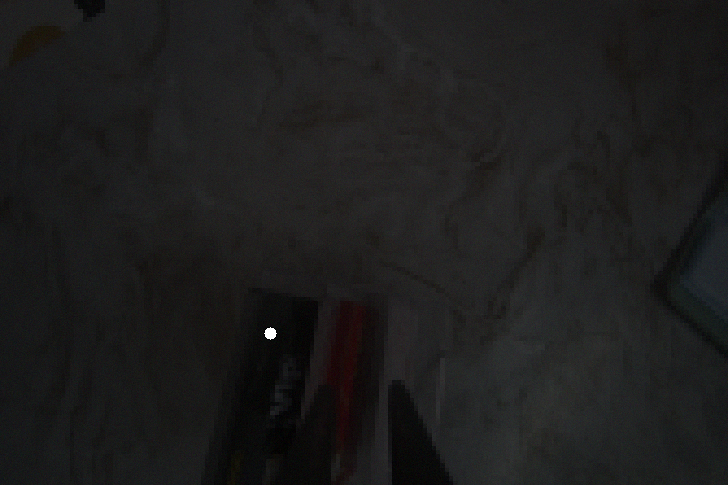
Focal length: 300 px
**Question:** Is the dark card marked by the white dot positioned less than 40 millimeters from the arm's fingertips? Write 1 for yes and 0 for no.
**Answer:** 0

